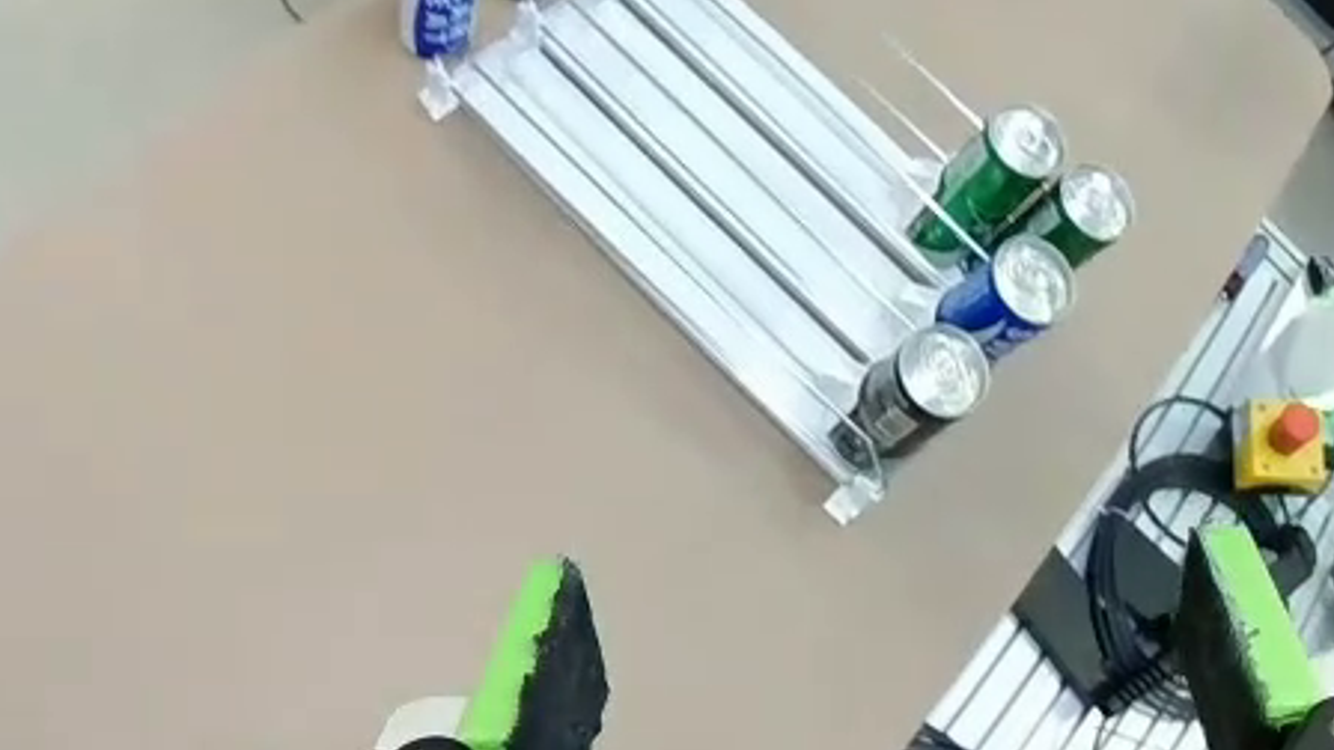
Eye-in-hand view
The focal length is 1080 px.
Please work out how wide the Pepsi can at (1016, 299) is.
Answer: Around 2.5 inches
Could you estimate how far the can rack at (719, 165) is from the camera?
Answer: Around 27.7 inches
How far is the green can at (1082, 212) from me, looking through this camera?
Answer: Around 23.9 inches
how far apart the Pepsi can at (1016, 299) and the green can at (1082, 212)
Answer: Around 3.0 inches
